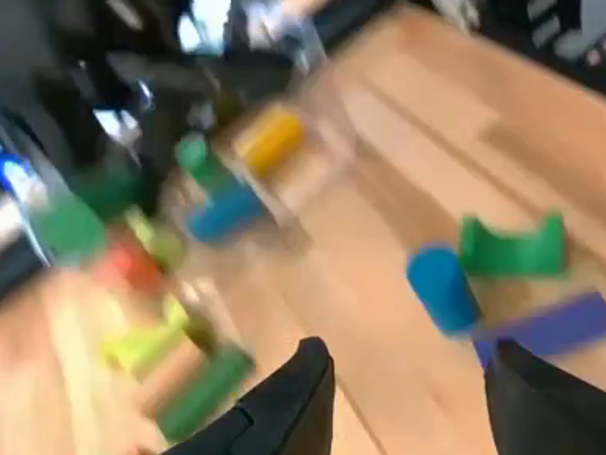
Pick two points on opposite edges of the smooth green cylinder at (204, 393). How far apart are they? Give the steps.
Actual size ~ 7.7 cm
Edge pixels: (165, 436), (244, 351)
Apparent size = sqrt((244 - 165)**2 + (436 - 351)**2) = 116 px
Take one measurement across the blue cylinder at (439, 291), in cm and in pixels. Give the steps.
Actual size ~ 2.7 cm
Edge pixels: (421, 300), (466, 279)
Apparent size = sqrt((466 - 421)**2 + (300 - 279)**2) = 50 px
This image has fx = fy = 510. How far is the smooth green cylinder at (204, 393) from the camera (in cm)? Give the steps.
Distance from the camera = focal length * actual size / apparent size = 510 * 7.7 / 116 = 33.9 cm
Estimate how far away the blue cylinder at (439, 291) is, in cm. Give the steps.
Distance from the camera = focal length * actual size / apparent size = 510 * 2.7 / 50 = 27.5 cm
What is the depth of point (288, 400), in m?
0.075
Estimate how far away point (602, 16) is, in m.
1.557
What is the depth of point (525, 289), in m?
0.313
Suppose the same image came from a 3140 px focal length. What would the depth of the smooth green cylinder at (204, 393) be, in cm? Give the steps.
Distance from the camera = focal length * actual size / apparent size = 3140 * 7.7 / 116 = 208.4 cm
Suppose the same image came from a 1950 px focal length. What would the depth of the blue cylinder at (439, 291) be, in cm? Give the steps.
Distance from the camera = focal length * actual size / apparent size = 1950 * 2.7 / 50 = 105.3 cm
